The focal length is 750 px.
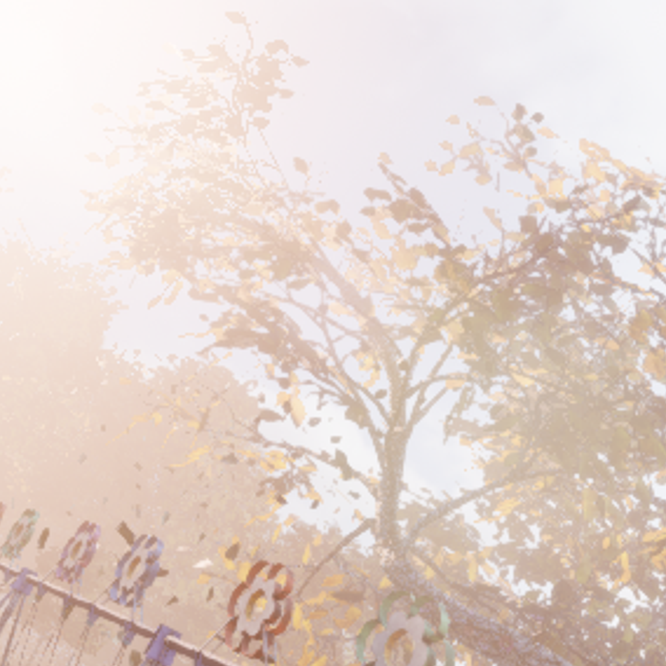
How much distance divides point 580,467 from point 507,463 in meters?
2.98

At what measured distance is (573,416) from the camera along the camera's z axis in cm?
2192

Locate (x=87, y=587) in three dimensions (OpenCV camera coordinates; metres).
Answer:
(-15.55, 15.49, 48.20)

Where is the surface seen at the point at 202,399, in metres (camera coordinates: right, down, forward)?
(-11.85, 5.47, 67.09)

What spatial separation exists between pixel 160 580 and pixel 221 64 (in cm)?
5112

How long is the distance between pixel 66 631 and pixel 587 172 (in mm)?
42174

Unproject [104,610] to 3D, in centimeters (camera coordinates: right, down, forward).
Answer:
(-370, 431, 1234)

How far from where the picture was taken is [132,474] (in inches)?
2350

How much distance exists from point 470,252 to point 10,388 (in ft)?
200

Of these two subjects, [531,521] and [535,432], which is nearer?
[535,432]

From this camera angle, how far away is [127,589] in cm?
1221

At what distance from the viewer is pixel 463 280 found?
61.0ft

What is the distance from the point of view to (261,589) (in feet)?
32.5

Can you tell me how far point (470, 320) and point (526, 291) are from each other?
1.62m

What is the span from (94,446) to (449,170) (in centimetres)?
5145

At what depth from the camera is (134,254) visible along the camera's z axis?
30.3 metres

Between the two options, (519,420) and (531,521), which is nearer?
(519,420)

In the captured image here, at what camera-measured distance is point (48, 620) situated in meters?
46.9

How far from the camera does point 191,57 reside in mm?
24253

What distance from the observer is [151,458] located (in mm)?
71645
